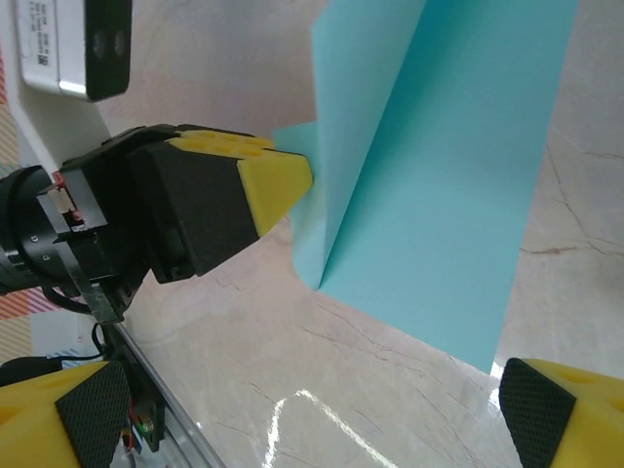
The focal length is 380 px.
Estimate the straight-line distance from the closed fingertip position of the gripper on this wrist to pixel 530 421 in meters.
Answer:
0.048

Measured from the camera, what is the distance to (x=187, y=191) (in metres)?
0.158

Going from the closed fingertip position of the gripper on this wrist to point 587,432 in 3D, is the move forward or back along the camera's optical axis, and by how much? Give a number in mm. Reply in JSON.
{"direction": "back", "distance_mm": 27}

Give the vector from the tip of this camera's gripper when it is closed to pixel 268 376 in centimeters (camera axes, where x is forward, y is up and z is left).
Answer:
(15.7, -5.7, 2.7)

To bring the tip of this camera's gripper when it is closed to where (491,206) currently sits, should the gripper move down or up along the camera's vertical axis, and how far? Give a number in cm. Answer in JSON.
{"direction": "up", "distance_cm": 4.5}

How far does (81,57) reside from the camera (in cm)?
13.6

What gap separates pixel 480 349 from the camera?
14.1 cm

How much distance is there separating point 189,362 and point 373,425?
0.695 ft

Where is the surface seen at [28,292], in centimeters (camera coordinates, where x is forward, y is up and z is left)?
(65.6, -10.0, 48.2)

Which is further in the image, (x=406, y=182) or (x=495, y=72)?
(x=406, y=182)

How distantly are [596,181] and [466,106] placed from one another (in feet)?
0.160

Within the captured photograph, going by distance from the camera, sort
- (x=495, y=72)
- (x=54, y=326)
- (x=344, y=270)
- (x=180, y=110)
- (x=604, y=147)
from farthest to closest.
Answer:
(x=54, y=326) → (x=180, y=110) → (x=344, y=270) → (x=495, y=72) → (x=604, y=147)

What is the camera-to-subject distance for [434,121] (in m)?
0.148

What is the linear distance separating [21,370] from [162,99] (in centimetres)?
31.3

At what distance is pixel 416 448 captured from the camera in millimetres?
166

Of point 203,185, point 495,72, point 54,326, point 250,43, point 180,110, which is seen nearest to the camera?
point 495,72

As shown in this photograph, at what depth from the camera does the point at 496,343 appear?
137 mm

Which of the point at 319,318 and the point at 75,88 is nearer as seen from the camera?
the point at 75,88

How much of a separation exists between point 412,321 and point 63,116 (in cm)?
17.1

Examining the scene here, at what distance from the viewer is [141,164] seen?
0.515ft

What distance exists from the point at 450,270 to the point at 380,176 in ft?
0.165

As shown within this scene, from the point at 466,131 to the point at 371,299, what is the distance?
84 millimetres

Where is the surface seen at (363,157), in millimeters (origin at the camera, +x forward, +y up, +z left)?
(169, 34, -25)

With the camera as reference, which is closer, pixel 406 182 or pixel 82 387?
pixel 82 387

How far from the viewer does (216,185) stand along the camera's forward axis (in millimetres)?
157

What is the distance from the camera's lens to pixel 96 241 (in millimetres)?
142

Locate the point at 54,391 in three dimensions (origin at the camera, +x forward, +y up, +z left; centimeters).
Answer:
(7.4, -3.1, 5.0)
